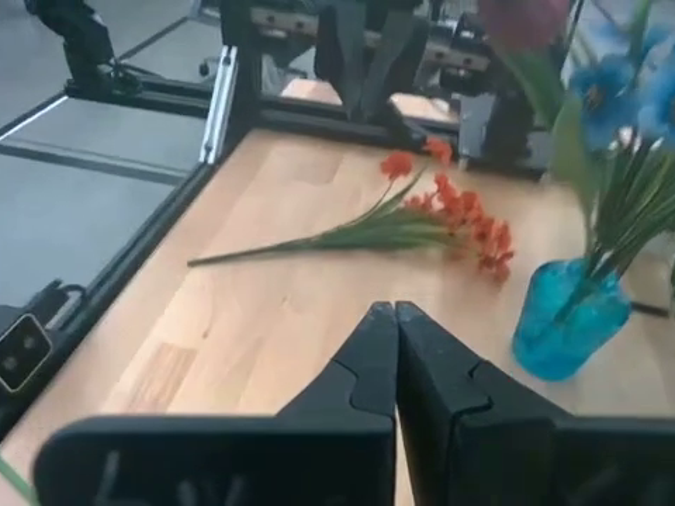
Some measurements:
Q1. Figure out whether the spot at <314, 385> or the orange-red spray at <442, 211> is nearer the camera.
A1. the spot at <314, 385>

Q2. Figure out whether the spot at <468, 208> or the spot at <280, 141> is nearer the camera.
A2. the spot at <468, 208>

Q3. Figure out whether the spot at <90, 134> or the spot at <288, 232> is nearer the camera.
A3. the spot at <288, 232>

Q4. Camera distance of the spot at <38, 420>?
A4. approximately 31.8 cm

